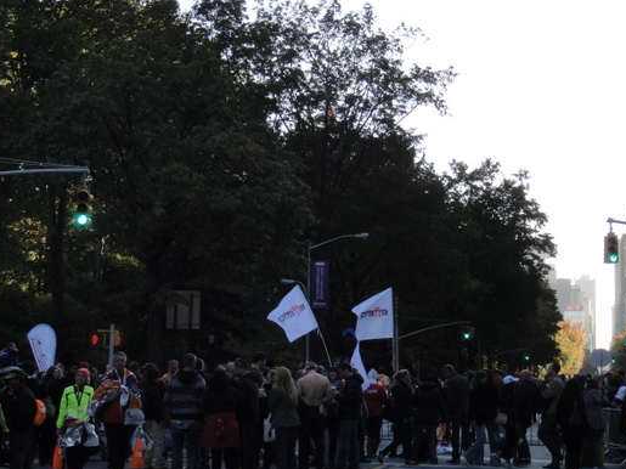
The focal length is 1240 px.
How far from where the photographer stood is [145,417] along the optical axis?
2126 centimetres

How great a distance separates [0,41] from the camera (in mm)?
41320

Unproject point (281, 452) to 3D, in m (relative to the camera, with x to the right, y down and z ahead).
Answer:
(-0.45, 3.10, 17.70)

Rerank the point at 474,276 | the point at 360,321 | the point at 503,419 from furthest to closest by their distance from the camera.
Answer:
1. the point at 474,276
2. the point at 360,321
3. the point at 503,419

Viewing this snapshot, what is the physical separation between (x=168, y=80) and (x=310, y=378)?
942 inches

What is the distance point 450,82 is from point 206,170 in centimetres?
1578

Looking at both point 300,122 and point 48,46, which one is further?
point 300,122

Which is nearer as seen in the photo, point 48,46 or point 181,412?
point 181,412

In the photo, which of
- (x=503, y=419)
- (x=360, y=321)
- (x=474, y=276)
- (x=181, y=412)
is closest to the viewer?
(x=181, y=412)

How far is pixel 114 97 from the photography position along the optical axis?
1617 inches

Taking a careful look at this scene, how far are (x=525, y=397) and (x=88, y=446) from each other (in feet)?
31.0

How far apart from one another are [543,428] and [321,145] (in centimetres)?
3222

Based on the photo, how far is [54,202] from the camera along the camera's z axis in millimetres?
46491

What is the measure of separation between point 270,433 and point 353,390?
5.49ft

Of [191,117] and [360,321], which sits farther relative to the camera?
[191,117]

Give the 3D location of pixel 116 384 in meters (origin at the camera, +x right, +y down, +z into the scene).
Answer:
(-2.79, 2.13, 17.58)

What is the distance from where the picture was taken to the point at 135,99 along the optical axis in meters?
41.6

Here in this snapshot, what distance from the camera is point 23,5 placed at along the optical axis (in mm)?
45652

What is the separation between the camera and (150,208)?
4107cm

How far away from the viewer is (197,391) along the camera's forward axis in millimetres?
17955

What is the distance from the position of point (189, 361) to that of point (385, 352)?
50521 millimetres

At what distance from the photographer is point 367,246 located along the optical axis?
5683 cm

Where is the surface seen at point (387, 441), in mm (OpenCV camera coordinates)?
(1757, 4909, 29513)
